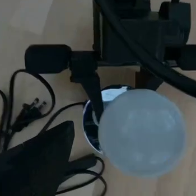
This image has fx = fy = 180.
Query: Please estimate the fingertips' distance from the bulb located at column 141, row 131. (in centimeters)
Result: 1.3 cm
